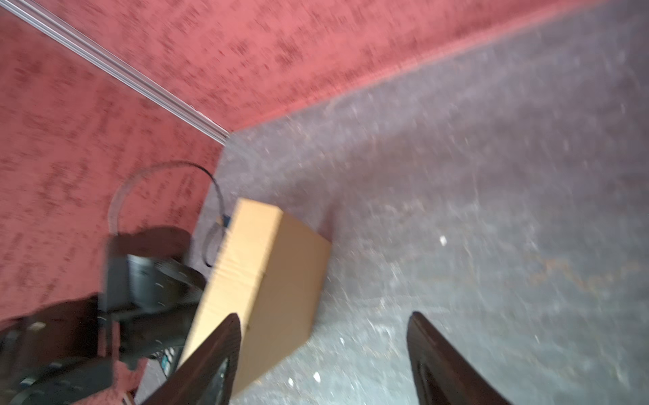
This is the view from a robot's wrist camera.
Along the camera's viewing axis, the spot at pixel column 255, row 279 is 6.9 inches out.
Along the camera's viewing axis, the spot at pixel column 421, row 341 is 3.2 inches out.
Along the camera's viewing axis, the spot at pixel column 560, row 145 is 9.6 inches out.
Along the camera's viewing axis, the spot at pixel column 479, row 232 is 10.3 inches out.
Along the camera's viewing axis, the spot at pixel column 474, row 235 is 10.3 inches out.
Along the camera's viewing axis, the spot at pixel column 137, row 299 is 8.3 inches out.
